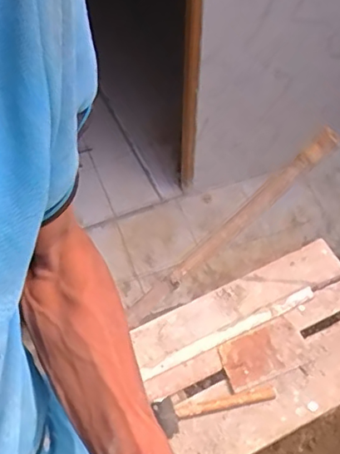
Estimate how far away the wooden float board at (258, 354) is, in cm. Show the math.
Edge pixels: (225, 373), (303, 336)
True size ~ 21.0 cm
Apparent size = sqrt((303 - 225)**2 + (373 - 336)**2) = 86 px
Focal length ~ 570 px
Depth = focal length * true size / apparent size = 570 * 21.0 / 86 = 139.2 cm
